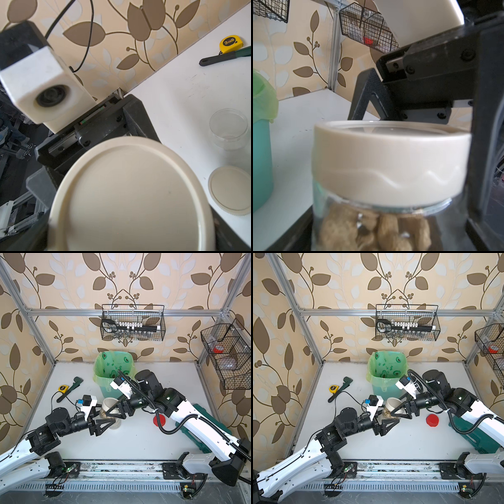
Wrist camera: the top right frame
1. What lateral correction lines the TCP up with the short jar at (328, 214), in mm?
left: 25 mm
